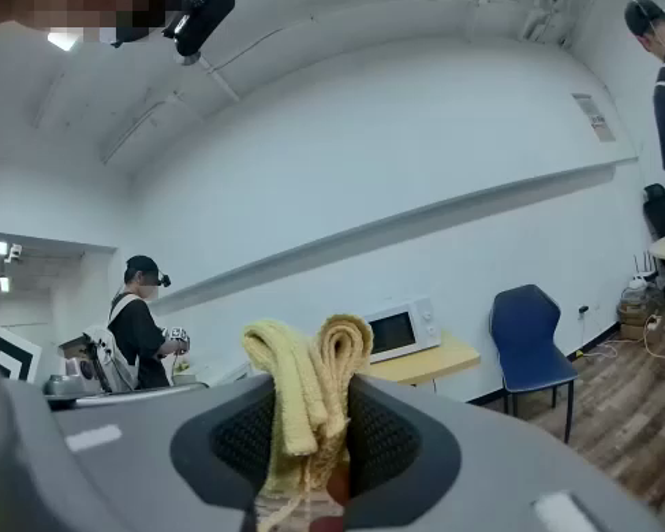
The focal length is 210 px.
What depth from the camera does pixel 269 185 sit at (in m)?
1.478

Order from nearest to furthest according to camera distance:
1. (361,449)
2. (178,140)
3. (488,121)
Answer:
(361,449), (488,121), (178,140)

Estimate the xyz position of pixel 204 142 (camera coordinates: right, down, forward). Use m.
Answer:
(-1.252, -1.242, 1.676)

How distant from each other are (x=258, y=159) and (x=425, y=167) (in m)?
1.253

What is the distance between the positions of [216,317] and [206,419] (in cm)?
196.0

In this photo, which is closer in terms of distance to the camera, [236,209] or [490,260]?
[490,260]

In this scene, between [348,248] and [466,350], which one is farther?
[348,248]

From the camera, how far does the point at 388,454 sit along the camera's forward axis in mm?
65

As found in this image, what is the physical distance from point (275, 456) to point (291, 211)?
4.777ft

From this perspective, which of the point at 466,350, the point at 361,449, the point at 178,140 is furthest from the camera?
the point at 178,140

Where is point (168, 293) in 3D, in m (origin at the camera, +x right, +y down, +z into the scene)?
(-1.576, 0.249, 1.642)

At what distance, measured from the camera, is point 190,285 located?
157.4 centimetres

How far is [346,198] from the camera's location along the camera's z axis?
4.426 feet

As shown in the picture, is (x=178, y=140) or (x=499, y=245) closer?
(x=499, y=245)

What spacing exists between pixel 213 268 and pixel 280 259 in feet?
1.866

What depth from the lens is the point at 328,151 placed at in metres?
1.403

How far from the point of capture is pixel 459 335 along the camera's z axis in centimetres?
127.2

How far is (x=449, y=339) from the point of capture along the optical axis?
38.20 inches

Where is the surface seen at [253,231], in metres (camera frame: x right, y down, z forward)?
(-0.591, -0.261, 1.476)

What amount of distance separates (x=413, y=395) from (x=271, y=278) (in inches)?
62.84

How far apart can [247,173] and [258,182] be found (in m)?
0.157

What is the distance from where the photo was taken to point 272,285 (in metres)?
1.579

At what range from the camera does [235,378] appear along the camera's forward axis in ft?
4.443
